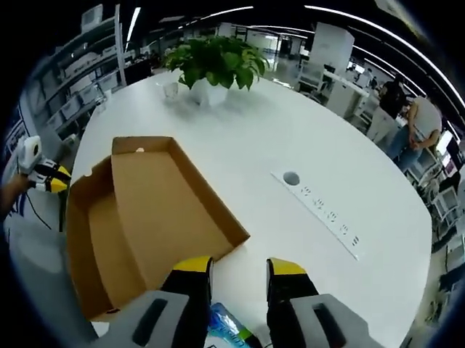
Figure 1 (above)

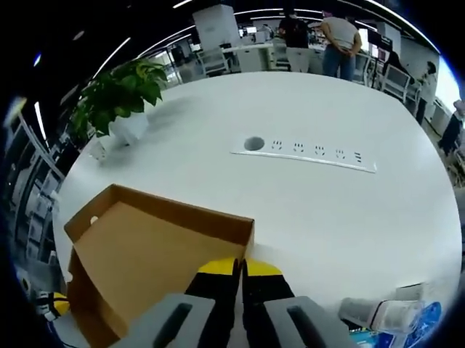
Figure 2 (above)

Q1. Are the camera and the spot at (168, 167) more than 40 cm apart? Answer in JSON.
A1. {"value": false}

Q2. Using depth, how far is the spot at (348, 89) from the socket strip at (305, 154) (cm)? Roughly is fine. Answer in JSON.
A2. {"value_cm": 49}

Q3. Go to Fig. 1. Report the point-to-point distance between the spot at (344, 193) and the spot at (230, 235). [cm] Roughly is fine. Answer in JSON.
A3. {"value_cm": 30}

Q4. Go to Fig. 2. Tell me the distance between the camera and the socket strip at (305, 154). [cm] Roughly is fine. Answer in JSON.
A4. {"value_cm": 26}

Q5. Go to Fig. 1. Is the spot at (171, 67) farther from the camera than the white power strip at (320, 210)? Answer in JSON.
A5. {"value": true}

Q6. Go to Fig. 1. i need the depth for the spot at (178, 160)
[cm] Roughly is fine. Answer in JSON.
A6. {"value_cm": 32}

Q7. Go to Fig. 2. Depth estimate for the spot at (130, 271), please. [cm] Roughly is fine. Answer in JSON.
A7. {"value_cm": 13}

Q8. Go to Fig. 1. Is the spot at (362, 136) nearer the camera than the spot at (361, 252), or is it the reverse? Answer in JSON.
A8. {"value": "spot at (361, 252)"}

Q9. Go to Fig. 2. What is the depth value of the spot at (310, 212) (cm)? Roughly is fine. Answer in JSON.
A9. {"value_cm": 20}

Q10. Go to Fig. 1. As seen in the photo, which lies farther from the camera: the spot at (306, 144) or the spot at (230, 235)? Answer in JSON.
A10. {"value": "spot at (306, 144)"}

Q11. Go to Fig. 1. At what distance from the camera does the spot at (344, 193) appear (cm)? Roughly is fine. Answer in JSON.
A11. {"value_cm": 33}

